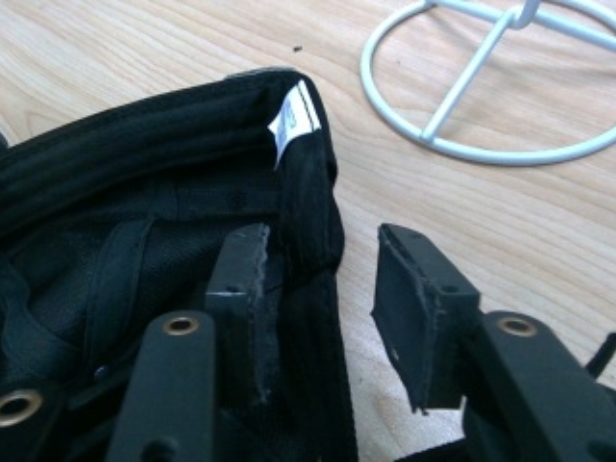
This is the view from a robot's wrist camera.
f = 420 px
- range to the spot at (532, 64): 8 in.
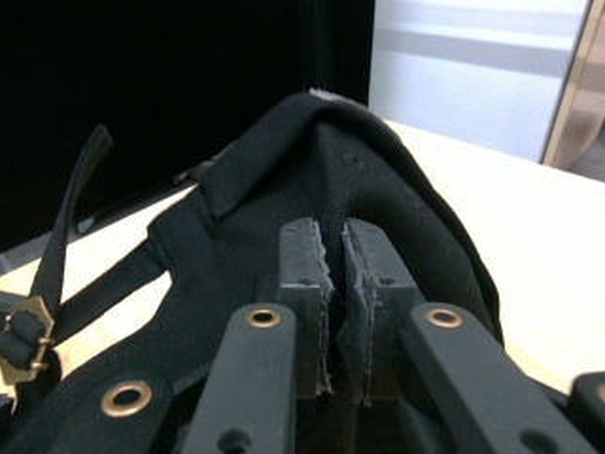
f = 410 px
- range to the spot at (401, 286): 3 in.
